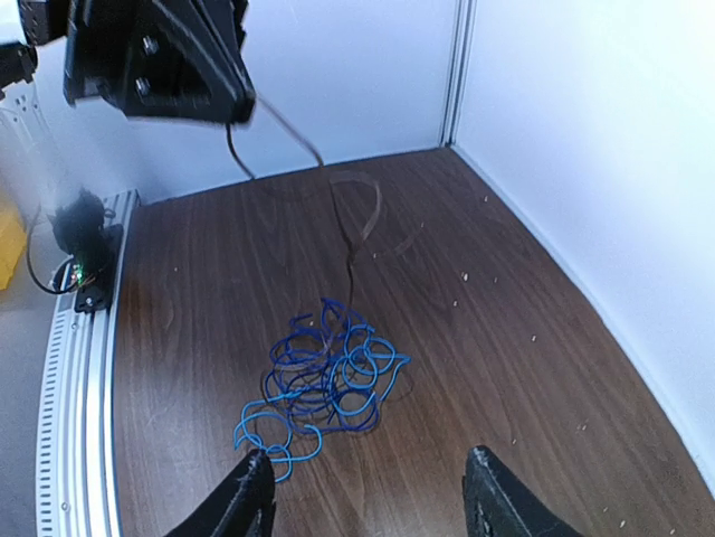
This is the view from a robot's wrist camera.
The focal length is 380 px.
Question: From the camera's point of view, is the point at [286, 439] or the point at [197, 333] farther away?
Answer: the point at [197, 333]

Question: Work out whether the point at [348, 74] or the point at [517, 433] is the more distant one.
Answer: the point at [348, 74]

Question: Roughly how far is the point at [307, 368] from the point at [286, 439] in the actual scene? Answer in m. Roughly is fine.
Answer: around 0.09 meters

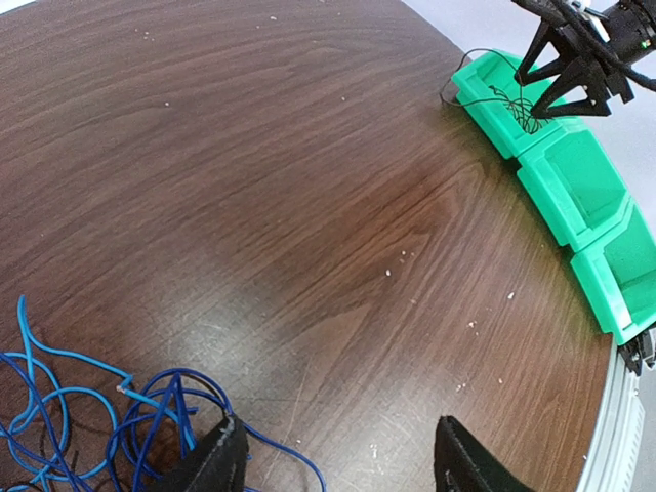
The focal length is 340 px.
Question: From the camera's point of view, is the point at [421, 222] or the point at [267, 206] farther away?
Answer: the point at [421, 222]

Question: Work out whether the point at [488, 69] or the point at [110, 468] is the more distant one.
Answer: the point at [488, 69]

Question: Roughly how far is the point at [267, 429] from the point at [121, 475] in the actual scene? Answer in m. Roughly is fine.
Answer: around 0.08 meters

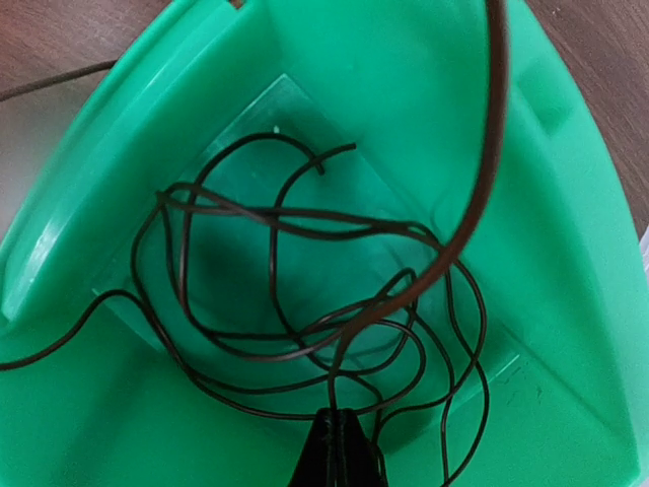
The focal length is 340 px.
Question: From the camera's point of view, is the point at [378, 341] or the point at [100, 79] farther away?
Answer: the point at [378, 341]

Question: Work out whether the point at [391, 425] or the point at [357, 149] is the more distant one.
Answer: the point at [391, 425]

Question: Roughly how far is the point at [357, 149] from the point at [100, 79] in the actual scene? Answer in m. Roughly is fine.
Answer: around 0.09 meters

